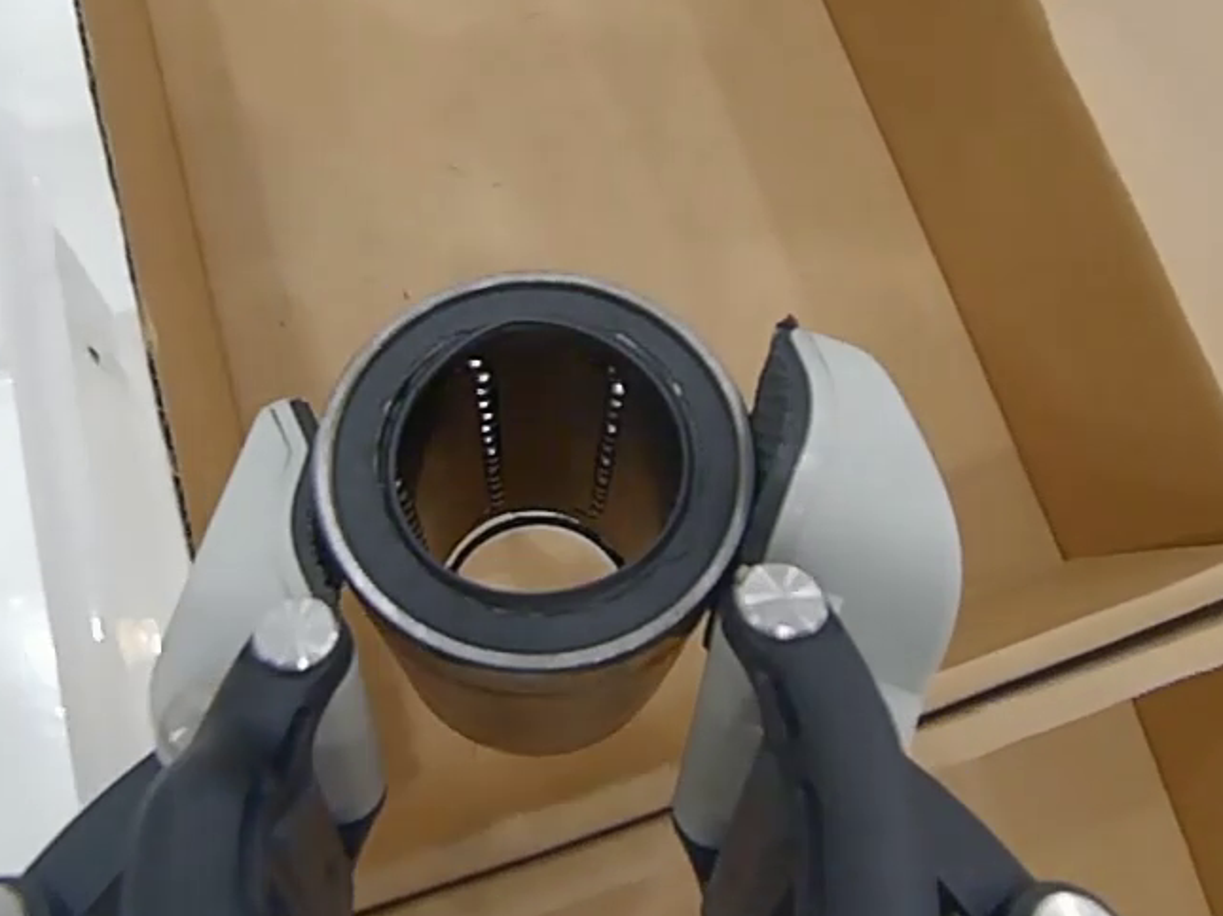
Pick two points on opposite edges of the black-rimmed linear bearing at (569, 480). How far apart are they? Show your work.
Actual size: about 5.0 cm
Edges: (375, 622), (720, 371)
Size in the image = sqrt((720 - 375)^2 + (622 - 371)^2) = 427 px
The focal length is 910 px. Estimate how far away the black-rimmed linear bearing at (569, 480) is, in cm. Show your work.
Depth = focal length * actual size / size in the image = 910 * 5.0 / 427 = 10.7 cm
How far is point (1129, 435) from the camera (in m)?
0.214
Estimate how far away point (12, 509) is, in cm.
22.7
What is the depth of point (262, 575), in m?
0.099
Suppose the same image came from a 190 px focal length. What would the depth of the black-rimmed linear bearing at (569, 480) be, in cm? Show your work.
Depth = focal length * actual size / size in the image = 190 * 5.0 / 427 = 2.2 cm
